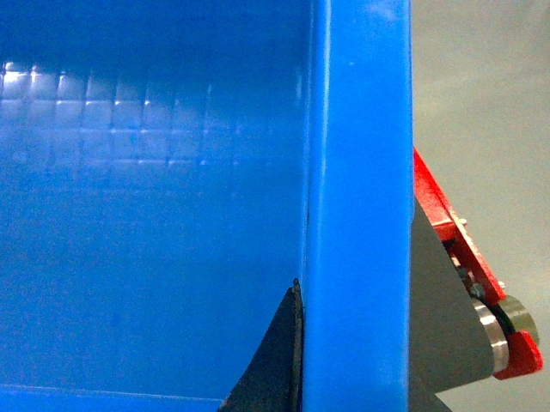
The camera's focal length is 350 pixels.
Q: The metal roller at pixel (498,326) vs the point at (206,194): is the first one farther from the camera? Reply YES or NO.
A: YES.
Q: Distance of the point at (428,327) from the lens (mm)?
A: 363
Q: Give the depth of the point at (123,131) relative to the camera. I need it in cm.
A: 23.6
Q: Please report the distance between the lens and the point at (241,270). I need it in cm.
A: 20.6
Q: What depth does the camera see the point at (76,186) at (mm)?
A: 228
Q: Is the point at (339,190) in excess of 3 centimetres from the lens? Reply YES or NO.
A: YES.
